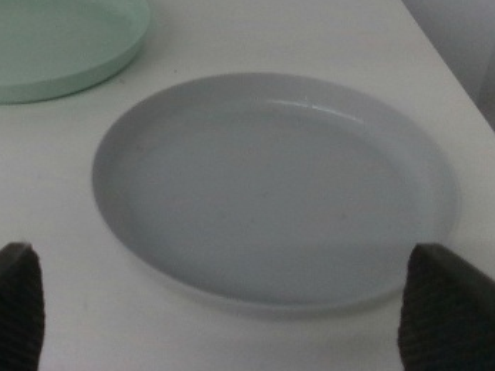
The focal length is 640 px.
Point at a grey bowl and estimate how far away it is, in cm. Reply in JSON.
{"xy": [271, 186], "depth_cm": 34.8}
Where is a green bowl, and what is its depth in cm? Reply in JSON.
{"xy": [17, 33], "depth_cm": 49.3}
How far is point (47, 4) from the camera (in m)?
0.535
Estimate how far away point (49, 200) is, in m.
0.339
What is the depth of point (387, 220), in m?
0.325
